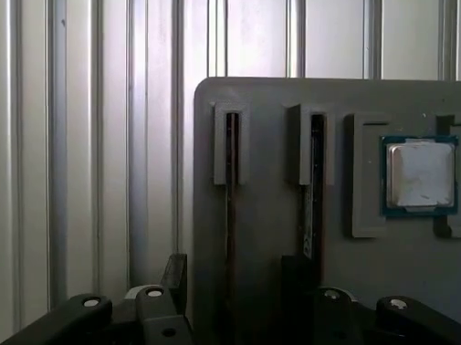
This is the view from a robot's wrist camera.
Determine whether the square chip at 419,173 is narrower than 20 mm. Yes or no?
no
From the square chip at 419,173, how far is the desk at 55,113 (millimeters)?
~175 mm
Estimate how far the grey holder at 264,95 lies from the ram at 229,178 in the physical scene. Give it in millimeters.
~45 mm
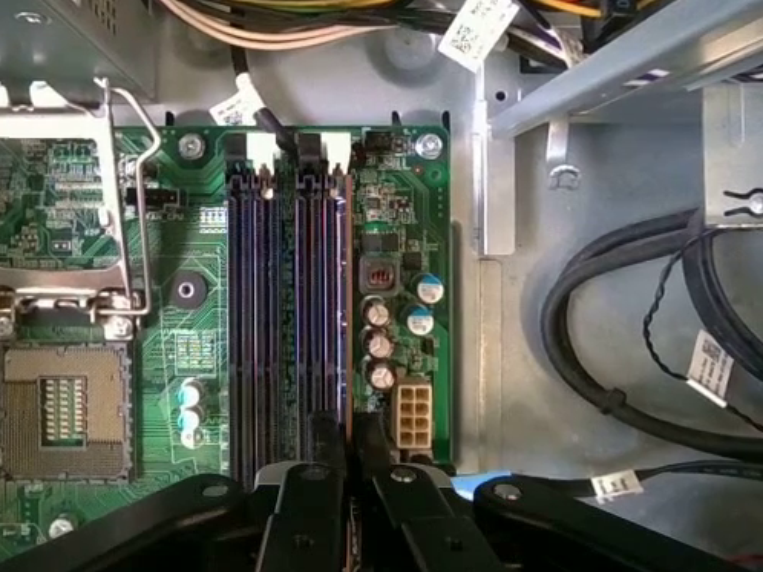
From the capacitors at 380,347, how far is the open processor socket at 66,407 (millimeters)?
~96 mm
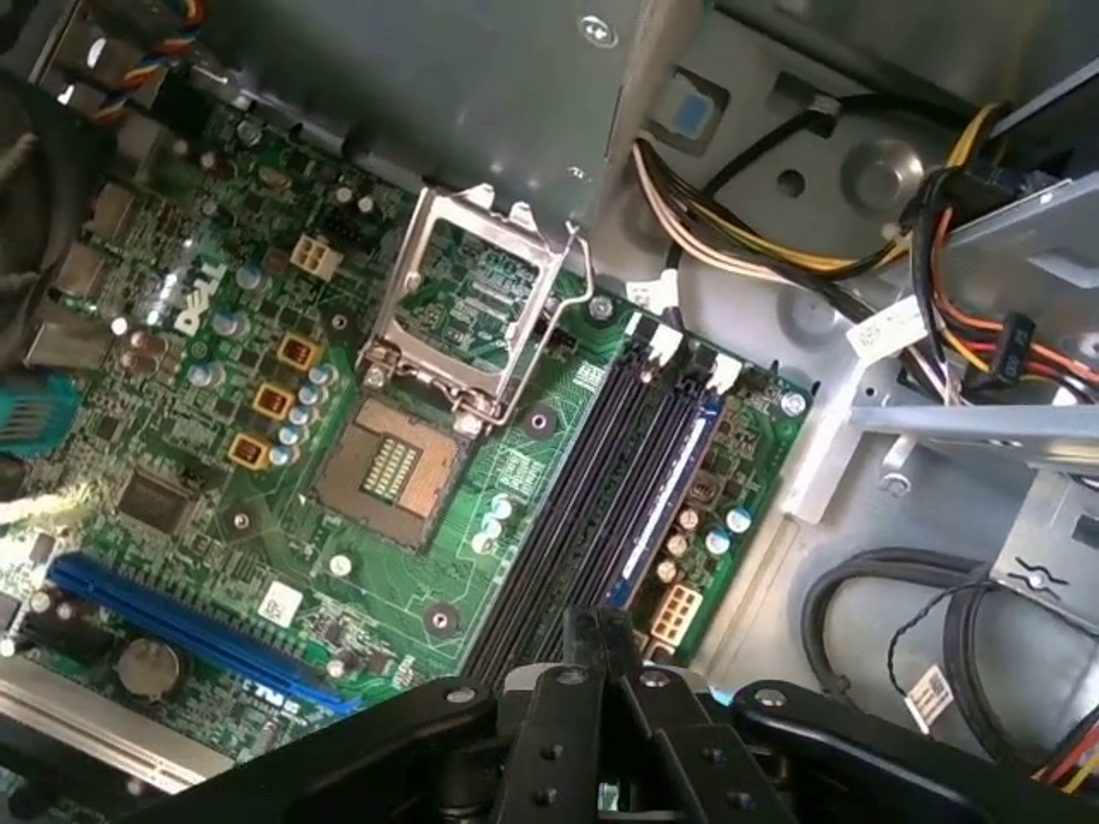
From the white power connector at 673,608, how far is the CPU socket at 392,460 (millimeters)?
~104 mm
